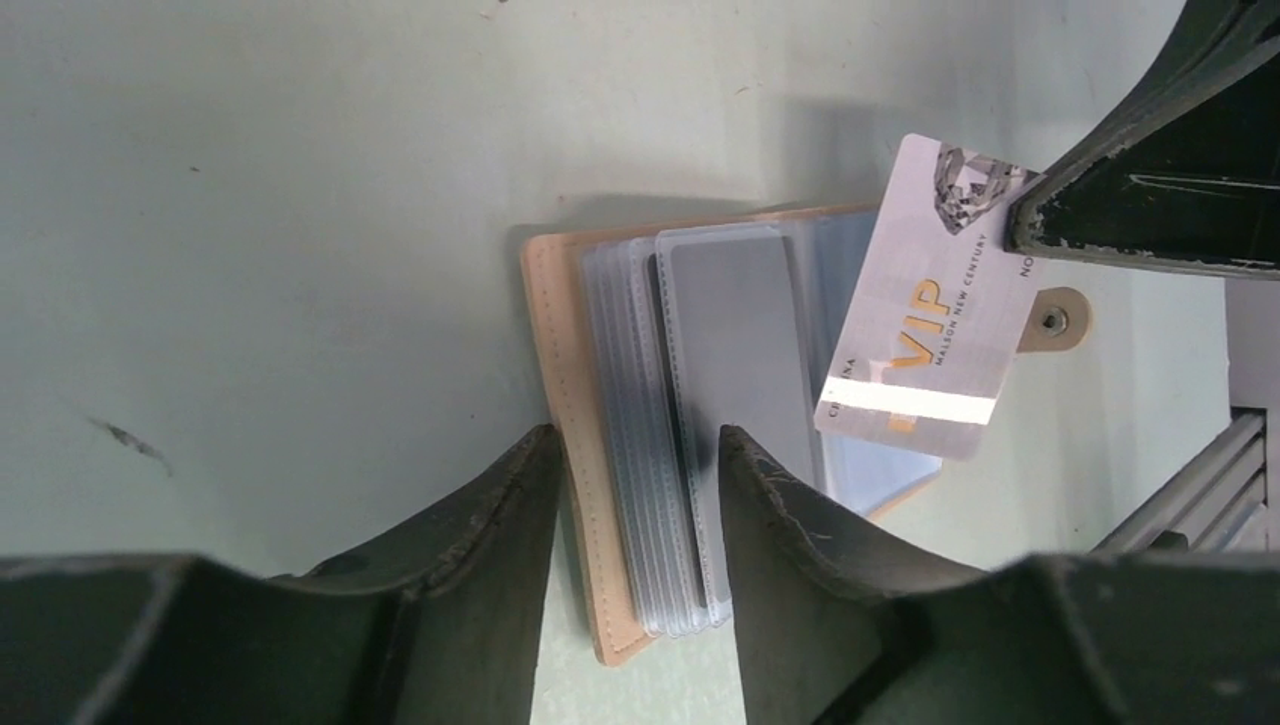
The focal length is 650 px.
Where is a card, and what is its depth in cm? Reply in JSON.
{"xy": [944, 293], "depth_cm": 18.3}
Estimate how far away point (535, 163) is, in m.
0.15
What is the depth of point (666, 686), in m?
0.17
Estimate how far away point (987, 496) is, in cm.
27.1
